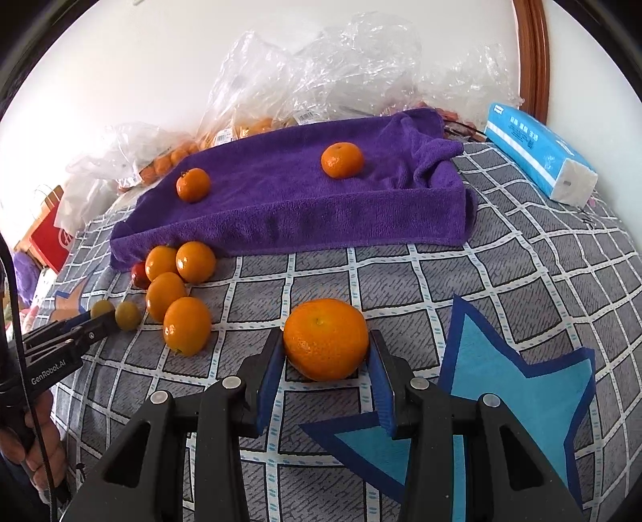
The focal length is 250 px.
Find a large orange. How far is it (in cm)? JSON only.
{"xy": [324, 332], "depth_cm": 10.1}
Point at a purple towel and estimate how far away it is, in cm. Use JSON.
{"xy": [264, 218], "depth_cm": 16.0}
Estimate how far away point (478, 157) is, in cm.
23.2
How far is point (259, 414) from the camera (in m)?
0.07
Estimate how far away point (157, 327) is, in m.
0.15
